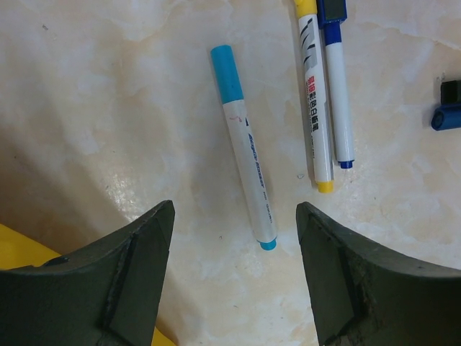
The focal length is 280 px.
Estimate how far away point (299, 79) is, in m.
0.165
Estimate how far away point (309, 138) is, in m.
0.171
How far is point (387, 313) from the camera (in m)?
0.061
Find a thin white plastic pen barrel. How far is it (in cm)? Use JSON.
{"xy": [242, 138], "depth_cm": 16.1}
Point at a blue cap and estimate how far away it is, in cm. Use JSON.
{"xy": [226, 72], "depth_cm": 15.5}
